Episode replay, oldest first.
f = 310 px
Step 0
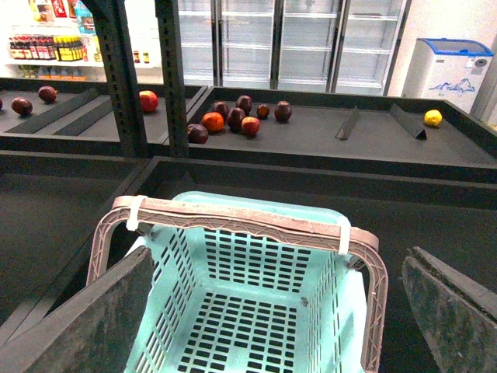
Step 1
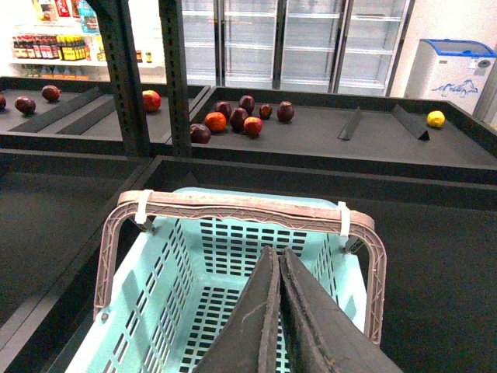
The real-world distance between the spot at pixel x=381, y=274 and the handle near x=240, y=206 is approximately 15.0 centimeters.
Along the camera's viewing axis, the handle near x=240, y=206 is 30.8 centimeters out.
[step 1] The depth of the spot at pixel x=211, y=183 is 92.7 centimeters.
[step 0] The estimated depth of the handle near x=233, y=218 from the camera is 30.1 centimeters.
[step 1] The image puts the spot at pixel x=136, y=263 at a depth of 39.1 centimeters.
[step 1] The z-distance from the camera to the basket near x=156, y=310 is 43.4 centimeters.
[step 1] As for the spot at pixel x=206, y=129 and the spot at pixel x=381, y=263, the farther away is the spot at pixel x=206, y=129.
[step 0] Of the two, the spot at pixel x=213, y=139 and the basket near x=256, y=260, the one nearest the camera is the basket near x=256, y=260.
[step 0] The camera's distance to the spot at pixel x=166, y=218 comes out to 31.5 centimeters.
